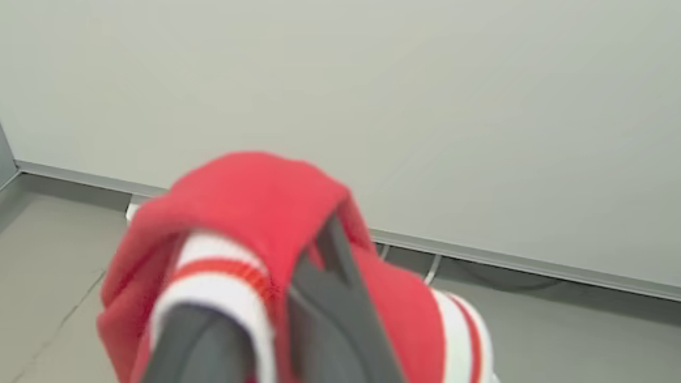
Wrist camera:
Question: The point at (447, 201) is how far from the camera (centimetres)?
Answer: roughly 71.5 centimetres

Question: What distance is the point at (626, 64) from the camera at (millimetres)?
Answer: roughly 566 millimetres

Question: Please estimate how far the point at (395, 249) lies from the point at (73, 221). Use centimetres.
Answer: roughly 45.8 centimetres

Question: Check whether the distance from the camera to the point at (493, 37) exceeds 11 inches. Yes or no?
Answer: yes

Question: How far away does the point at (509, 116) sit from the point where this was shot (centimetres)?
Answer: roughly 62.8 centimetres

